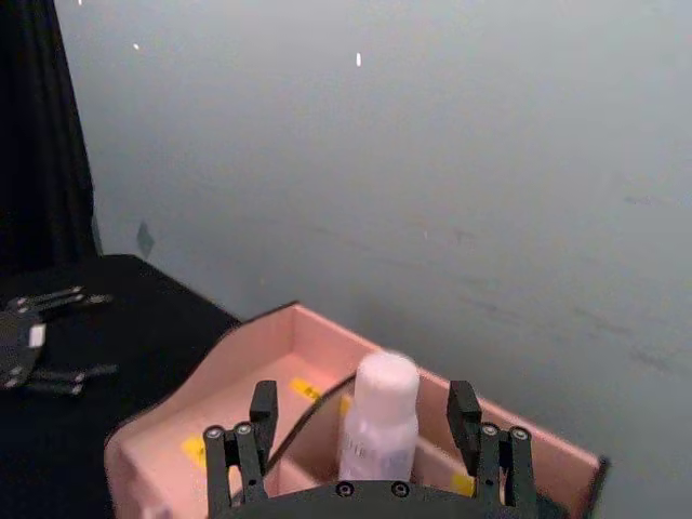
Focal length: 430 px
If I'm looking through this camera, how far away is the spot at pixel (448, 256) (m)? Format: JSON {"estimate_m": 0.395}
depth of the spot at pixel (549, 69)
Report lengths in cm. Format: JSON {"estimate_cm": 30.0}
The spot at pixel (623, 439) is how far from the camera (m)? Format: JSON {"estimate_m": 0.334}
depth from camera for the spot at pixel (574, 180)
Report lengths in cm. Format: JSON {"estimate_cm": 30.9}
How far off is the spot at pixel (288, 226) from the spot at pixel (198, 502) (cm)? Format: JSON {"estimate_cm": 32.4}
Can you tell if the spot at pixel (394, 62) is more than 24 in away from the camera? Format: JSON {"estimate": false}
